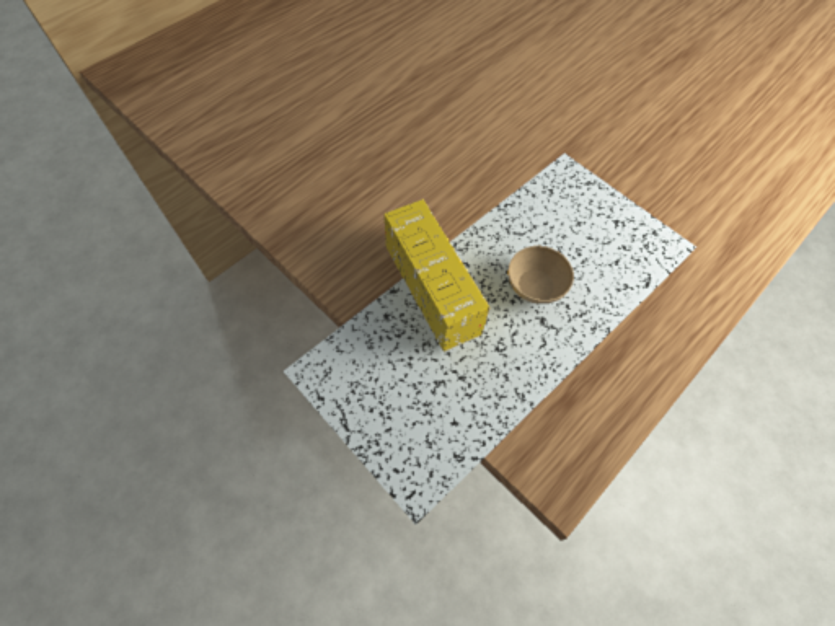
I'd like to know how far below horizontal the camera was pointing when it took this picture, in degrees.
62

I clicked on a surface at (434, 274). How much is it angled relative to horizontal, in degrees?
0

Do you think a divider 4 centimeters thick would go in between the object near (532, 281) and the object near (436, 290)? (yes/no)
Yes.

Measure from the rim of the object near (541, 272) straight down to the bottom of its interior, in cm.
3

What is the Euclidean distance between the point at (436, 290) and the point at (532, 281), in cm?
17

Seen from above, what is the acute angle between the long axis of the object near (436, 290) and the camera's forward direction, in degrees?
27

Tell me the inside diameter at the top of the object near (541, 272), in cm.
8

